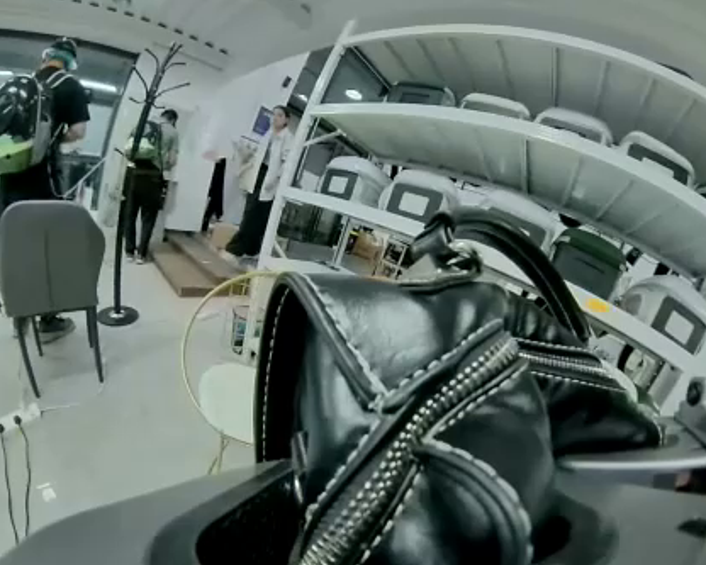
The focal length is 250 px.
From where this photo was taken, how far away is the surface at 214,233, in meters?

Estimated at 2.95 meters.

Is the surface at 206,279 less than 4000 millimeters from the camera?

yes

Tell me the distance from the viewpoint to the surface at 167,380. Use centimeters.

It's about 118 centimeters away.

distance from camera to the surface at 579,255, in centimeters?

About 74 centimeters from the camera.

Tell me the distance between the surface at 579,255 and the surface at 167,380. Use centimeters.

Somewhere around 199 centimeters.

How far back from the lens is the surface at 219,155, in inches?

137 inches or so.

